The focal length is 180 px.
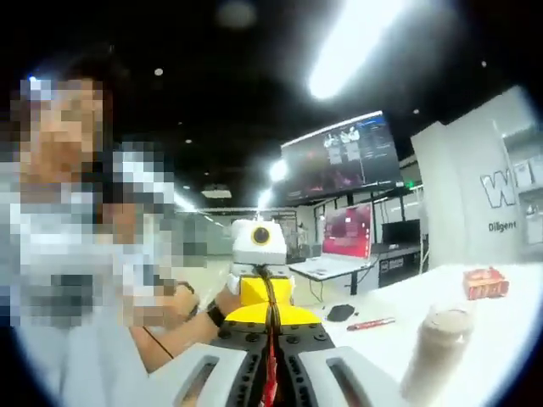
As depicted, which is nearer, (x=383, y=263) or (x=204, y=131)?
(x=383, y=263)

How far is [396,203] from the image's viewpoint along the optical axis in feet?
11.168

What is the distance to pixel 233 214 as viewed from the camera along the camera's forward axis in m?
4.740

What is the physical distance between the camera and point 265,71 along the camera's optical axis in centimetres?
149.1

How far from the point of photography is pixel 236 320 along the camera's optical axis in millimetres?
80

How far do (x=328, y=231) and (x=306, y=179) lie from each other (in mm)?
289

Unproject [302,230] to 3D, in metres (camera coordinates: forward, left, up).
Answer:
(5.216, -0.880, -0.324)

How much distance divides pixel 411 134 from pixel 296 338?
353.6cm

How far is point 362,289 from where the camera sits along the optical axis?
6.298 ft

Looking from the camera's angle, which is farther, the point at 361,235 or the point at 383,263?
the point at 383,263

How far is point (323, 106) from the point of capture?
2031mm

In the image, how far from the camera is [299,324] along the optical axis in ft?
0.257

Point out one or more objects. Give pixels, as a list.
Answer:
- cup (436, 352)

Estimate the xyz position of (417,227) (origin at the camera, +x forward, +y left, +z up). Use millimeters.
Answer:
(2300, -2432, -142)

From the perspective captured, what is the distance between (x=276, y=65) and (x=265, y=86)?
354 millimetres

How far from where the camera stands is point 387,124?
567 millimetres

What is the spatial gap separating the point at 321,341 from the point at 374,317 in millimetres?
498

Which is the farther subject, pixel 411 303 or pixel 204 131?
pixel 204 131
